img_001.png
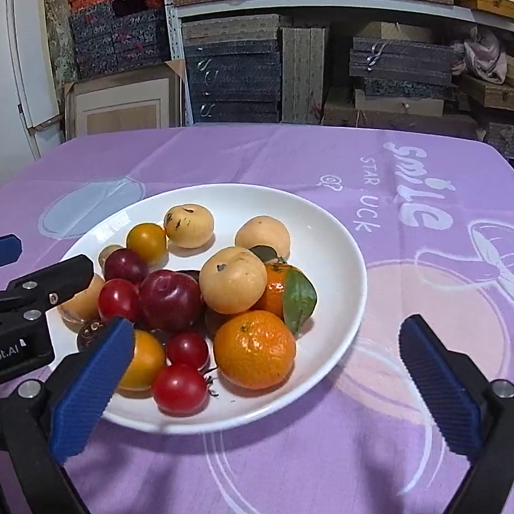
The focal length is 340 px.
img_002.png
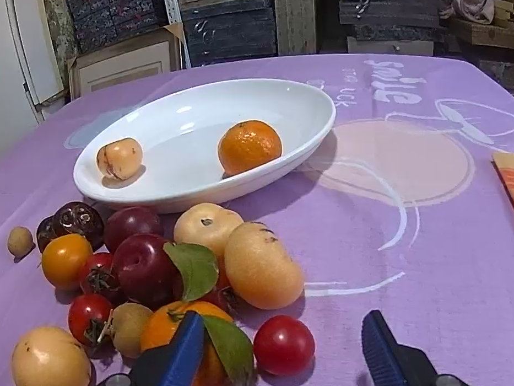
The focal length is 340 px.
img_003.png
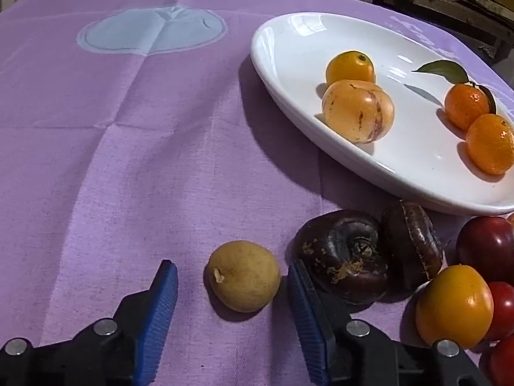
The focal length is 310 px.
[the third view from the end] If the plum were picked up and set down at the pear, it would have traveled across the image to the right.
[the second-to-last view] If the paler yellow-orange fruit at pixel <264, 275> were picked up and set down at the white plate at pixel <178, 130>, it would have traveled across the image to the left.
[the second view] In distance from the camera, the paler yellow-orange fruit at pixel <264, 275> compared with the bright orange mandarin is closer.
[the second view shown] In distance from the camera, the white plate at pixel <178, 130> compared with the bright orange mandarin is farther.
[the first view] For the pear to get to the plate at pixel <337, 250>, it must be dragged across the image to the right.
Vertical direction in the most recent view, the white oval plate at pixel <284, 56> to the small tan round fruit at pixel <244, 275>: down.
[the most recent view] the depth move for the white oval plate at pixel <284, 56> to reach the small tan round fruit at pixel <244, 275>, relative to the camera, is closer
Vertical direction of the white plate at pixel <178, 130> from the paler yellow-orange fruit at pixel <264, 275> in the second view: up
